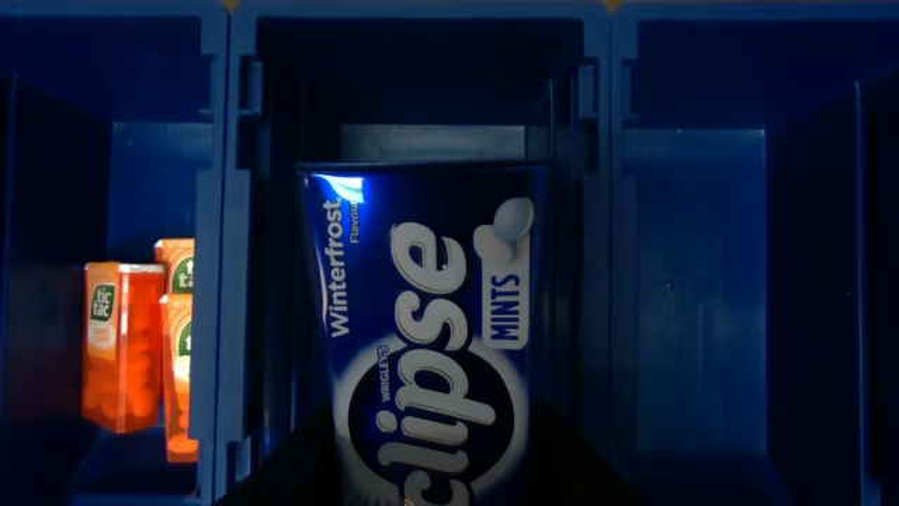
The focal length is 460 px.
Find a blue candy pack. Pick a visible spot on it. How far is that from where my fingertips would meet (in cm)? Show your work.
Where the fingertips would meet: at (448, 399), depth: about 9.9 cm
Blue candy pack: at (426, 231), depth: about 6.9 cm
Ahead = object depth - fingertip depth = 6.9 - 9.9 = -3.0 cm
Right of the fingertips: about -0.3 cm
Down from the fingertips: about -3.4 cm
Total distance = sqrt(ahead^2 + right^2 + down^2) = sqrt((-3.0)^2 + (-0.3)^2 + (-3.4)^2) = 4.5 cm
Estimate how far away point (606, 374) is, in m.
0.12
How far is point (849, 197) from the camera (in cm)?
15.1
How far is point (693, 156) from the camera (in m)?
0.20
